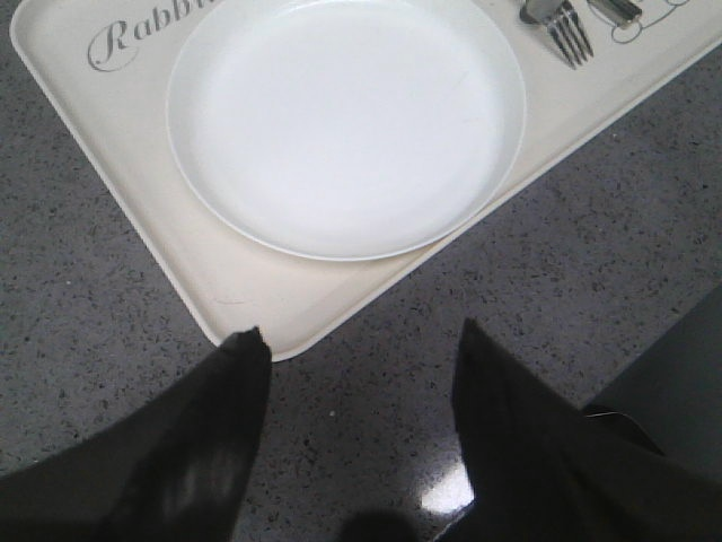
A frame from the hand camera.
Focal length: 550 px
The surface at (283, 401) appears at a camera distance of 25.2 cm.
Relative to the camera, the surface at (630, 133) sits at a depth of 30.7 cm.
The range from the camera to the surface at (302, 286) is 27.2 cm.
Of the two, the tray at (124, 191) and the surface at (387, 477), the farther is the tray at (124, 191).
